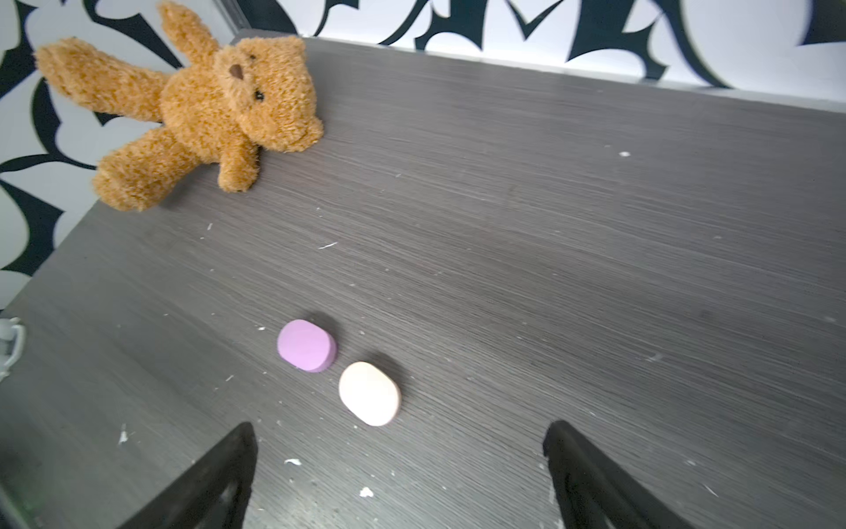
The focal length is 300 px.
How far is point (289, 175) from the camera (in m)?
0.424
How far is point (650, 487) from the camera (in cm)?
22.6
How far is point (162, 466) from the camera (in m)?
0.303
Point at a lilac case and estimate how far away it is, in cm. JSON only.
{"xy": [306, 346], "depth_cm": 29.4}
